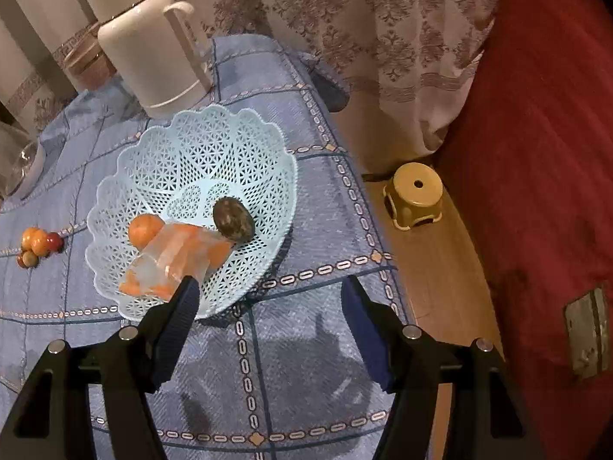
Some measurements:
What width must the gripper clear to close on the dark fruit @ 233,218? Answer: 0.031 m, roughly.
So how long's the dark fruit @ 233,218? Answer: I'd say 0.045 m.
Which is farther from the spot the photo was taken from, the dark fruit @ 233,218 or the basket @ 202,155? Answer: Looks like the basket.
